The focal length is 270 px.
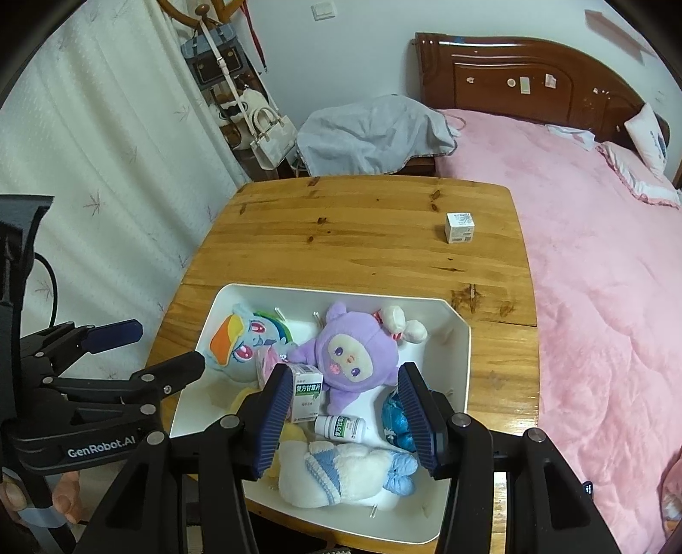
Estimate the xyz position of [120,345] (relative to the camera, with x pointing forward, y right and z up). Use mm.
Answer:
(150, -175, -49)

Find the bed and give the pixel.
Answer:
[600, 255]

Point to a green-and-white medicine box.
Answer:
(307, 392)

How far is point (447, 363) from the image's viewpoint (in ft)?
0.94

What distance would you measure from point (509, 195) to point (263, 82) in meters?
0.91

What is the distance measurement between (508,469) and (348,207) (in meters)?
0.49

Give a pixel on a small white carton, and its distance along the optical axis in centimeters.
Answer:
[460, 227], 37.1 centimeters

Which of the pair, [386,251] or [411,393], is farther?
[386,251]

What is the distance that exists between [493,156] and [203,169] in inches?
35.39

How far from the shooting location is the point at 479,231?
40.5 cm

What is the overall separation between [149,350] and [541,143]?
1456 mm

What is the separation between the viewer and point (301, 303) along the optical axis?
329mm

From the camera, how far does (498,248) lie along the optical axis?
1.238 ft

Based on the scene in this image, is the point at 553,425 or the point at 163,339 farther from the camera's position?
the point at 163,339

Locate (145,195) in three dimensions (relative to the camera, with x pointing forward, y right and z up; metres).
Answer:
(0.495, -0.473, 0.211)

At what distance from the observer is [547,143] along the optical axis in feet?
2.40

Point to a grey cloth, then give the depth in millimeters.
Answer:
(372, 135), 822 millimeters

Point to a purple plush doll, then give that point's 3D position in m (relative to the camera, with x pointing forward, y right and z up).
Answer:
(354, 351), at (0.263, 0.014, -0.076)

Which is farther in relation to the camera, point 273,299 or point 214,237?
point 214,237

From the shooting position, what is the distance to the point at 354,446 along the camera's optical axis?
0.23 m

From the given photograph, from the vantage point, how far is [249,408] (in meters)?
0.08

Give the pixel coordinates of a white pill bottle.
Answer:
(341, 427)

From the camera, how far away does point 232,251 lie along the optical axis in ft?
1.66
